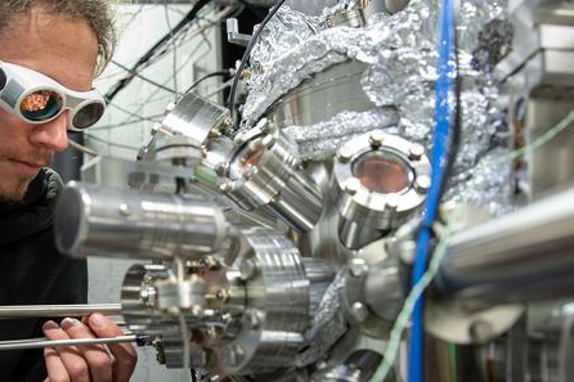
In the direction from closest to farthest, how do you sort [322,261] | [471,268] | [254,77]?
1. [471,268]
2. [322,261]
3. [254,77]

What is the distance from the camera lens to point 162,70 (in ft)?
7.94

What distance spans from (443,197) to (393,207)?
0.06 metres

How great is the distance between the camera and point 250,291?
22.3 inches

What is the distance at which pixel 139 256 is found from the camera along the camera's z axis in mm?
530

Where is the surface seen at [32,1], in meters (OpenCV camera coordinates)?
(-0.42, -0.31, 1.17)

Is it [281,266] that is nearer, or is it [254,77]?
[281,266]

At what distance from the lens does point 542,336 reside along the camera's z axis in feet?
1.58

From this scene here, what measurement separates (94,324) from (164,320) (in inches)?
13.4

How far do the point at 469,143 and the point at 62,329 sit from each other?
0.57m

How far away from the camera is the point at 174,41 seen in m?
2.41

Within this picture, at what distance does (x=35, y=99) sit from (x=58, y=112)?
1.5 inches

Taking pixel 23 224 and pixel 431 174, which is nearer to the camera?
pixel 431 174

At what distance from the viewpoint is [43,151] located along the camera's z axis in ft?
3.66

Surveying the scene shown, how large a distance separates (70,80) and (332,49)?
0.53 m

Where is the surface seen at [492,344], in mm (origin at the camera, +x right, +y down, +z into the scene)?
(152, 115, 550)

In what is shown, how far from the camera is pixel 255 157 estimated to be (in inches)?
25.7

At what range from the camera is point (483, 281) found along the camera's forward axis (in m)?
0.43

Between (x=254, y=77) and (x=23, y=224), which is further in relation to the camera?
(x=23, y=224)

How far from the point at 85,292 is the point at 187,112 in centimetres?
79

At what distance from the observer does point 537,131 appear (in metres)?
0.54

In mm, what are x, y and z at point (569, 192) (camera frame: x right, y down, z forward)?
(139, 1, 377)

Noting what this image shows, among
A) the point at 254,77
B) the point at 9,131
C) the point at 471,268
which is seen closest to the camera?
the point at 471,268
